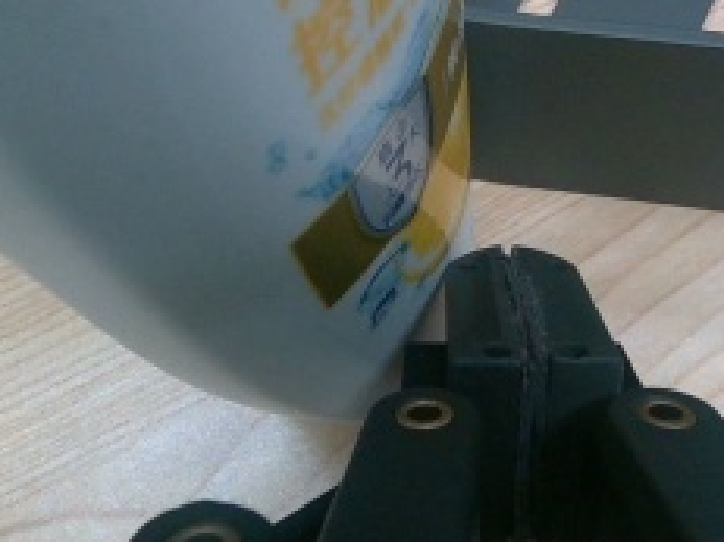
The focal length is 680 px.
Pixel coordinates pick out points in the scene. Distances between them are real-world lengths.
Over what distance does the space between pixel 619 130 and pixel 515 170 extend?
0.023 meters

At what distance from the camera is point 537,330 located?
8.1 centimetres

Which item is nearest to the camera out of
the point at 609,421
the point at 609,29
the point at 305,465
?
the point at 609,421

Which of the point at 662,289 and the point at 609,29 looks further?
the point at 662,289

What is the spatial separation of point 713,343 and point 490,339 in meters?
0.058

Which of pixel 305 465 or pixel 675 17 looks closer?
pixel 305 465

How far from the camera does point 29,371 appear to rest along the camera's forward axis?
135mm

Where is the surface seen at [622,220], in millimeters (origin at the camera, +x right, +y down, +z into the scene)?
(51, -10, 128)

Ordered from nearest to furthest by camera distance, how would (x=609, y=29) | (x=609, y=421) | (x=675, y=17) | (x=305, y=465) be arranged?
(x=609, y=421)
(x=609, y=29)
(x=305, y=465)
(x=675, y=17)

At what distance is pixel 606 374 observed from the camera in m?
0.074

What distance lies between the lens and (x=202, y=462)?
0.397 ft

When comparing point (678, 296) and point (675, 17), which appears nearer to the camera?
point (678, 296)

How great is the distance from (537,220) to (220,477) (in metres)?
0.075

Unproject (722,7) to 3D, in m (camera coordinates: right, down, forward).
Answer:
(0.083, -0.061, 0.148)

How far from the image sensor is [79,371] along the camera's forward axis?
0.439 ft

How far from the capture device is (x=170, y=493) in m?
0.120

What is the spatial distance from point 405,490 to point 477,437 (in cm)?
1.0

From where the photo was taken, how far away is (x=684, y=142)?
0.112 m

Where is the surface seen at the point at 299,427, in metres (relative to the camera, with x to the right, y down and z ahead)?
(-0.011, 0.027, 0.121)

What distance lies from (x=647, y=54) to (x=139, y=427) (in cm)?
10.6

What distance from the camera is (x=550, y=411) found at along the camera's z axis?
0.076m

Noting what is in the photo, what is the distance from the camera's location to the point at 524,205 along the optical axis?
0.438 ft

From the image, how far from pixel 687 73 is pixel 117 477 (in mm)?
115
